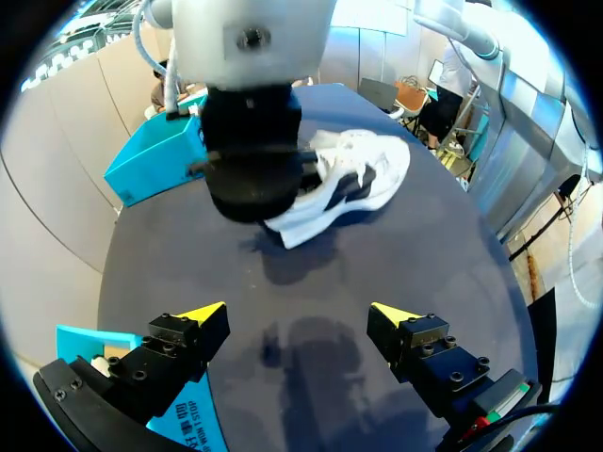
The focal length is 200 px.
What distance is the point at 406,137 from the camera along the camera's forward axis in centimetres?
51.7

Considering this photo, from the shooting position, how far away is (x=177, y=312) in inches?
10.80

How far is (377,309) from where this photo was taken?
9.8cm

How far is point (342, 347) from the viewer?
0.776 ft

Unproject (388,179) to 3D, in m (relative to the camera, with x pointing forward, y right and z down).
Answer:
(0.281, 0.138, -0.080)

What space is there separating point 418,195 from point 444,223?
0.09m

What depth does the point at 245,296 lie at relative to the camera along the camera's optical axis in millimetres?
289

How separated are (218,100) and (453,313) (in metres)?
0.40

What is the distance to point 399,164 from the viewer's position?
276mm

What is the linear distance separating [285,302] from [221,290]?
0.351ft

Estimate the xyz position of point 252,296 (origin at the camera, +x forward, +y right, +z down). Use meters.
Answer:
(0.289, -0.073, 0.101)

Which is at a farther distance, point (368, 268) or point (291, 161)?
point (368, 268)

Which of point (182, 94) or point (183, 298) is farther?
point (182, 94)

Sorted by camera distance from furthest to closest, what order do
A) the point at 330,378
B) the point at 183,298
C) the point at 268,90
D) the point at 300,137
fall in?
the point at 300,137 > the point at 183,298 > the point at 330,378 > the point at 268,90

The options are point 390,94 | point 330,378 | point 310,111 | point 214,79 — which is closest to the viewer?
point 214,79

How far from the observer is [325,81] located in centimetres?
167.2

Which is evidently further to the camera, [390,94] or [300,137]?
[390,94]

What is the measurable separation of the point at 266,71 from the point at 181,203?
43.8cm

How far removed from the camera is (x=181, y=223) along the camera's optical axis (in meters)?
0.38

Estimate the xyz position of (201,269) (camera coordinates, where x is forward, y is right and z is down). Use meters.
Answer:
(0.319, -0.174, 0.069)

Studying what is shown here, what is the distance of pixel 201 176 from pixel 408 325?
532mm

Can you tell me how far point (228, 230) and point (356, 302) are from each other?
0.26m

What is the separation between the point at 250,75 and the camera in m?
0.07
